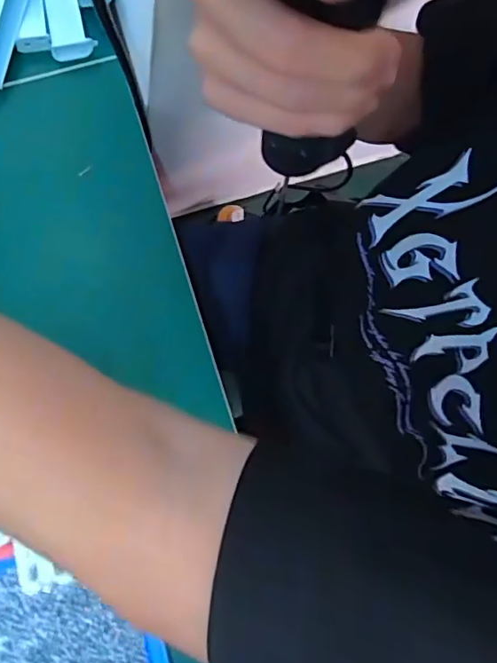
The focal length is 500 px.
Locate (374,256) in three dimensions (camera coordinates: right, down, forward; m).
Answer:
(0.085, -0.063, 0.382)

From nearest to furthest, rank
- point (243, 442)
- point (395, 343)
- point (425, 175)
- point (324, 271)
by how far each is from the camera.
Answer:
point (243, 442) → point (425, 175) → point (395, 343) → point (324, 271)

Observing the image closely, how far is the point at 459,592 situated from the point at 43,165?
0.42 m

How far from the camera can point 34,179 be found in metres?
0.43

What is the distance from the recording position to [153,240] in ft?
1.59

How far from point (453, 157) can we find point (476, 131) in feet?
0.06

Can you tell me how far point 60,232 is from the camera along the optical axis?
45.7 centimetres

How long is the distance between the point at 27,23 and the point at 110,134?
0.12 metres

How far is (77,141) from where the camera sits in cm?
43.2

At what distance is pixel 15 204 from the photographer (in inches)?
17.01

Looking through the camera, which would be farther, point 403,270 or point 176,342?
point 176,342

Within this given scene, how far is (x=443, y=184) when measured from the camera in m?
0.31

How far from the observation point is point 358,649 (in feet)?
0.59

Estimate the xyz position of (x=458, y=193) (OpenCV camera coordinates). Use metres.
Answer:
(0.114, -0.085, 0.302)

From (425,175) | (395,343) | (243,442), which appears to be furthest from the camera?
(395,343)

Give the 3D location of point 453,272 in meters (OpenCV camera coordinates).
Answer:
(0.109, -0.042, 0.311)

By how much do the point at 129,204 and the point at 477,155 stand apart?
11.92 inches

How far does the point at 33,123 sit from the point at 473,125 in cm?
35.3

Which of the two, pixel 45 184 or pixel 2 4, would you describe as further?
pixel 45 184

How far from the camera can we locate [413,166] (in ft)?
1.10

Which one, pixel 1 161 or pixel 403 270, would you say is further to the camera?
pixel 1 161

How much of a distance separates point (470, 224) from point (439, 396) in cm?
11.4

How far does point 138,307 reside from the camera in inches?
19.07
